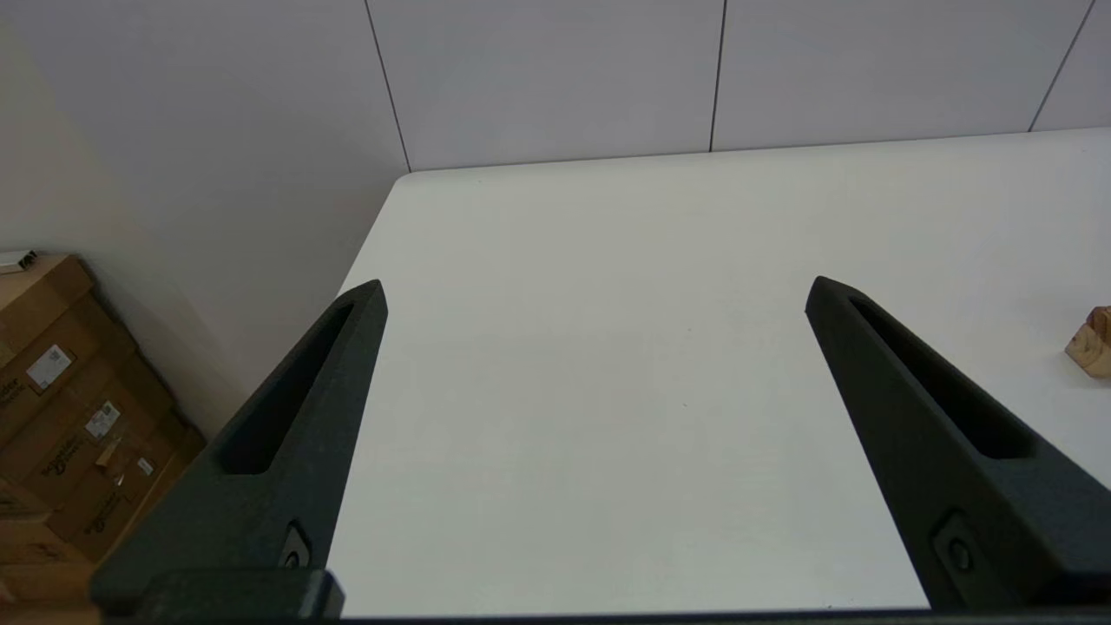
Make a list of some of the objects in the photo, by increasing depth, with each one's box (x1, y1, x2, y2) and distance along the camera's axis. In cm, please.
- brown cardboard box: [0, 295, 117, 446], 84.3 cm
- brown cardboard box: [0, 255, 93, 367], 85.1 cm
- brown cardboard box: [0, 326, 135, 515], 86.1 cm
- brown cardboard box: [46, 468, 136, 562], 96.9 cm
- brown cardboard box: [0, 563, 95, 602], 103.5 cm

